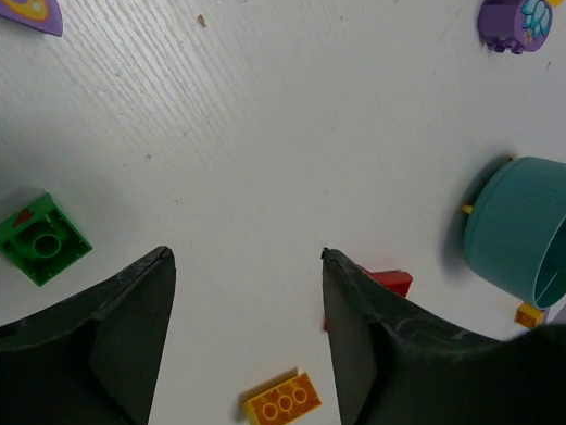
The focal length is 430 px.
How far is it, along the gripper's heading, from the fingertips to the teal dish at (539, 235)?
Options: 8.2 cm | 14.8 cm
=> 14.8 cm
How far is it, along the gripper's heading, from the fingertips to the dark green brick at (37, 238)?
Options: 3.5 cm | 0.7 cm | 0.3 cm | 1.6 cm
=> 3.5 cm
How far is it, along the gripper's heading, from the fingertips to the yellow-orange lego at (284, 403)?
Options: 3.4 cm | 2.3 cm
=> 2.3 cm
State the lateral offset of the teal dish at (539, 235) with respect to the gripper tips.
Options: right by 25.9 cm | left by 25.9 cm
=> right by 25.9 cm
